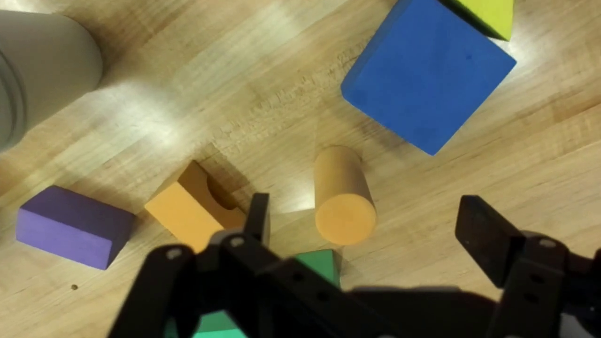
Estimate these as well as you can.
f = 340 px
Would sliding the blue block at (428, 69) rightward in the image start closing the horizontal gap to the purple block at (72, 226)?
no
Were this image turned on its side clockwise, would the purple block at (72, 226) be shown below or above the blue block at (428, 69)?
above
Once the picture is rotated 180 degrees, which would have the larger top-origin y pixel value, the blue block at (428, 69) or the purple block at (72, 226)?
the blue block
